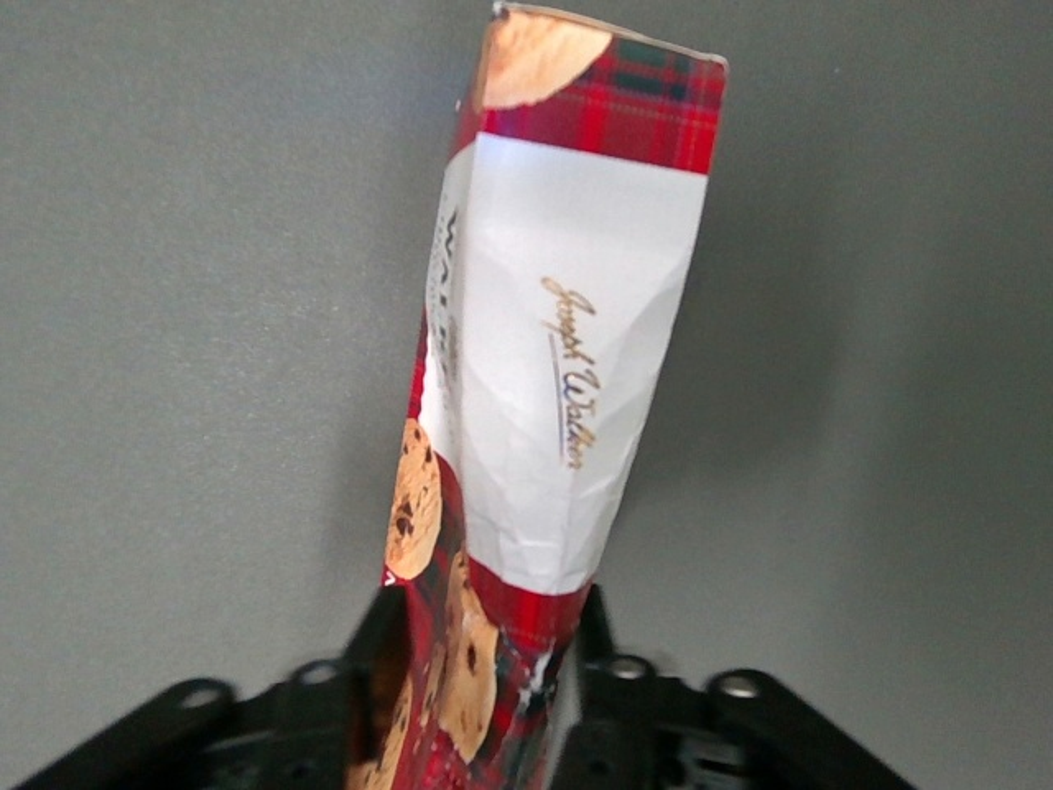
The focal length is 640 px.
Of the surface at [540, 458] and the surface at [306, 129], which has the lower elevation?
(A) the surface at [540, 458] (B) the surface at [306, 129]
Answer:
B
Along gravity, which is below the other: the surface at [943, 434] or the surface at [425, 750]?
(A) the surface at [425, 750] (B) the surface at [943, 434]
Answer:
B
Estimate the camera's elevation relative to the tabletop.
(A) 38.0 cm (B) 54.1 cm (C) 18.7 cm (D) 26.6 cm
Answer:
C
